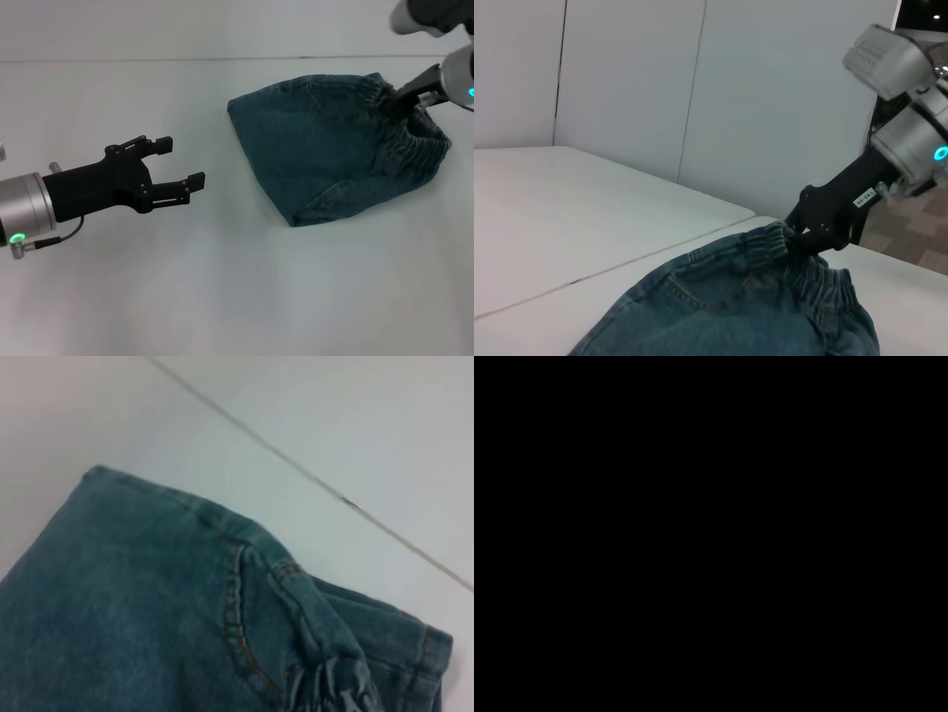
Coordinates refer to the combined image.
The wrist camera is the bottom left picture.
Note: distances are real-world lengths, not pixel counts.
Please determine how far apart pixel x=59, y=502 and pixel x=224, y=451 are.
0.124 metres.
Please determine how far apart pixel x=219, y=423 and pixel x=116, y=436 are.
0.081 metres.
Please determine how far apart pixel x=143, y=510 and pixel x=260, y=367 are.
0.196 metres.
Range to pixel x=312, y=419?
0.401 metres.
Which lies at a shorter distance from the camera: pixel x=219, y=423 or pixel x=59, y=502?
Pixel x=59, y=502.
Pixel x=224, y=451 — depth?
0.361 metres.
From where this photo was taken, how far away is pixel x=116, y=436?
0.348 metres.
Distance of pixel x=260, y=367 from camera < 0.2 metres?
No.
